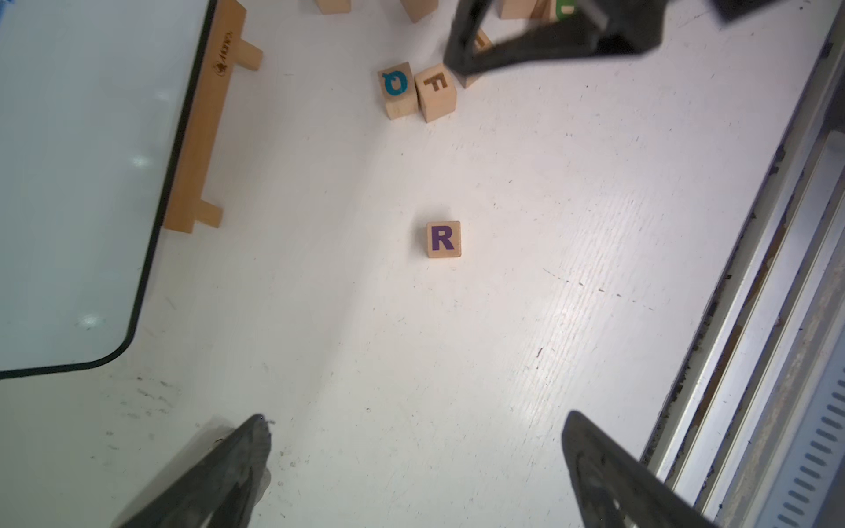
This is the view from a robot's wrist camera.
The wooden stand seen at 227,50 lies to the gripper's left.
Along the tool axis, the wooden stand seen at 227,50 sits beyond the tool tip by 0.24 meters.
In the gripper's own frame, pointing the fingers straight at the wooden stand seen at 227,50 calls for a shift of 0.16 meters to the left and 0.12 meters up.
